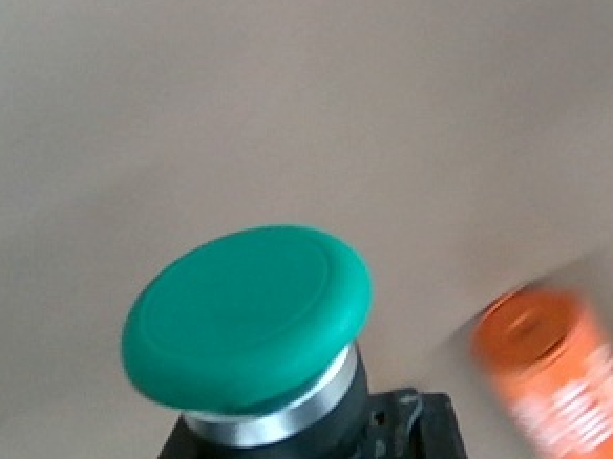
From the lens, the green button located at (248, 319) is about 0.129 m away.
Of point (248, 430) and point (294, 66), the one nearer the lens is point (248, 430).
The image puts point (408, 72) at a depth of 0.281 m.
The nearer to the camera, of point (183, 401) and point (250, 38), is point (183, 401).
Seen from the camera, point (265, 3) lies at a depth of 0.264 m.
